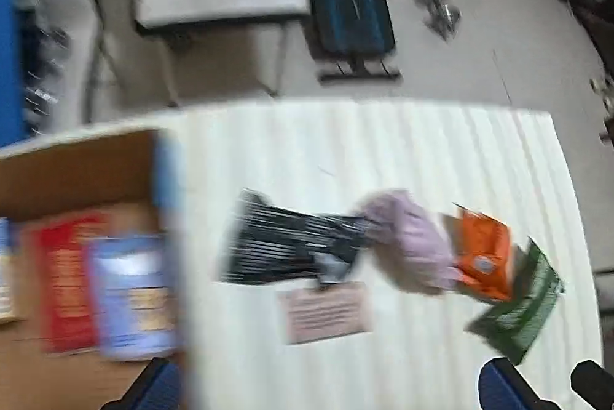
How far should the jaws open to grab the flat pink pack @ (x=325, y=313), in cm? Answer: About 4.8 centimeters.
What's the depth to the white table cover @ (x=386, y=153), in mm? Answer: About 379 millimeters.
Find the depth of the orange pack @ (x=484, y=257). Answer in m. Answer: About 0.347 meters.
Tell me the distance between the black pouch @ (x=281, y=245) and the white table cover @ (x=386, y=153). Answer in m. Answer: About 0.150 meters.
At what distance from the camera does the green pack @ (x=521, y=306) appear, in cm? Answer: About 35.2 centimeters.
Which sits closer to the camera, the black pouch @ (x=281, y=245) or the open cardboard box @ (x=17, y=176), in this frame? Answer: The open cardboard box.
